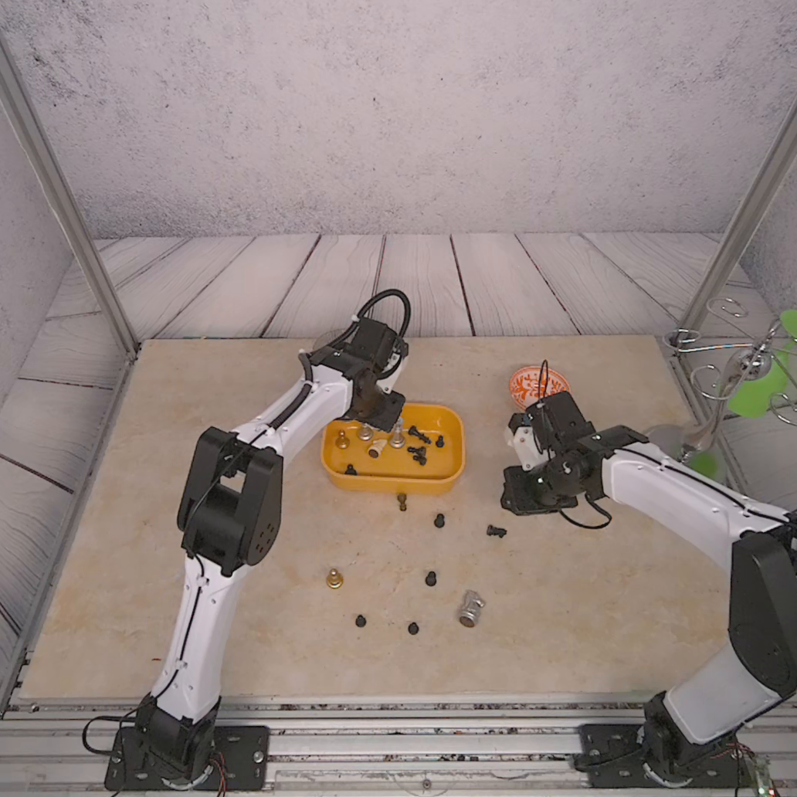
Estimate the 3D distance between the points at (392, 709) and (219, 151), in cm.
89.3
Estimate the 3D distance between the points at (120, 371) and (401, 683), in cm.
85.8
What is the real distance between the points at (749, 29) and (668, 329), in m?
0.58
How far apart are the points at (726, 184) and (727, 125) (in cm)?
11.3
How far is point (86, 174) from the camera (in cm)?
98.1
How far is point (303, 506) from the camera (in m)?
0.99
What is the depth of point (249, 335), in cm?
126.6
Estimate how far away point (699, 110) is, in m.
0.91
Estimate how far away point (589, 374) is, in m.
1.18
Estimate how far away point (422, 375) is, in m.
1.20
